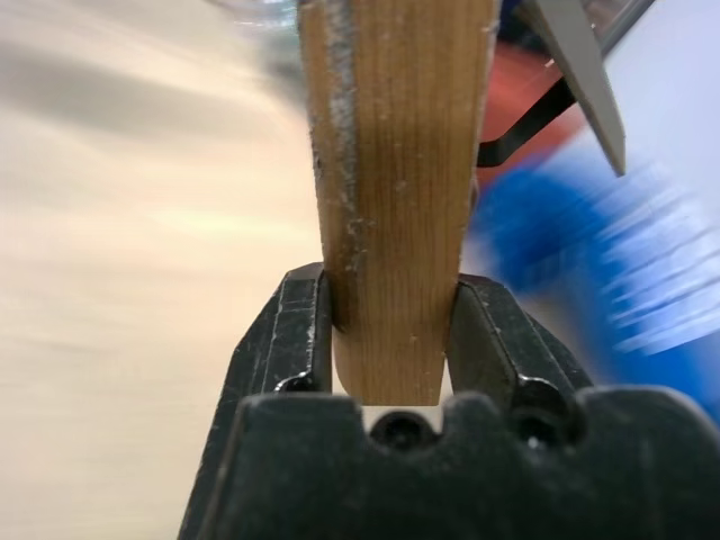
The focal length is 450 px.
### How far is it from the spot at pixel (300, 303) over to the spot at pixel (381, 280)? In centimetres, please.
1.7 centimetres

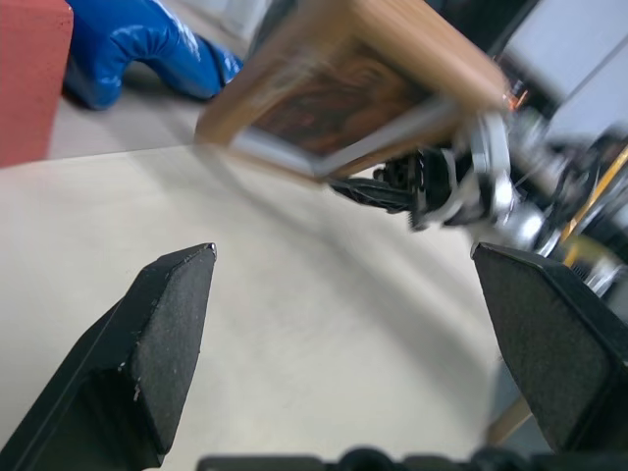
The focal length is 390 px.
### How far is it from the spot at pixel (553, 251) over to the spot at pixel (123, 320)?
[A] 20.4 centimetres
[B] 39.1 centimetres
B

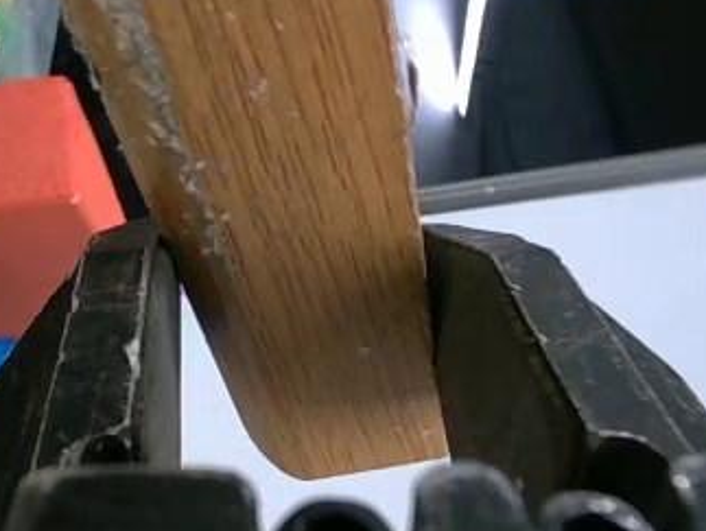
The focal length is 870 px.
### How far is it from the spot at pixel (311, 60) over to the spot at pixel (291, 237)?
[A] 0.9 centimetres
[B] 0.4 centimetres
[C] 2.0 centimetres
C

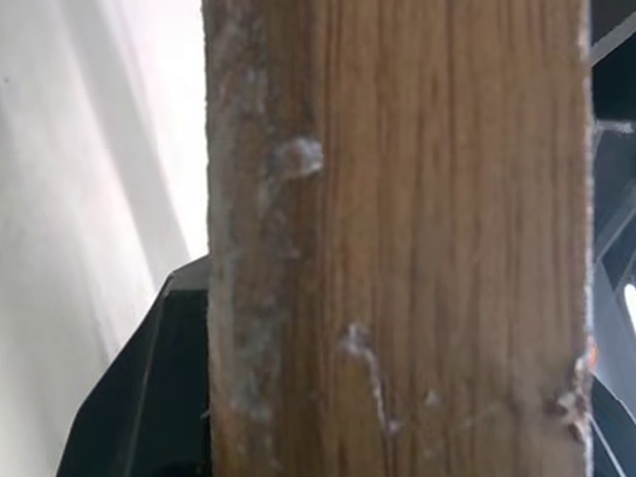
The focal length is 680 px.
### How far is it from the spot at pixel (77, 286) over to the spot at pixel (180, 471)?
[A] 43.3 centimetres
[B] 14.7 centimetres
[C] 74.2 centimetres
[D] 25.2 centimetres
D

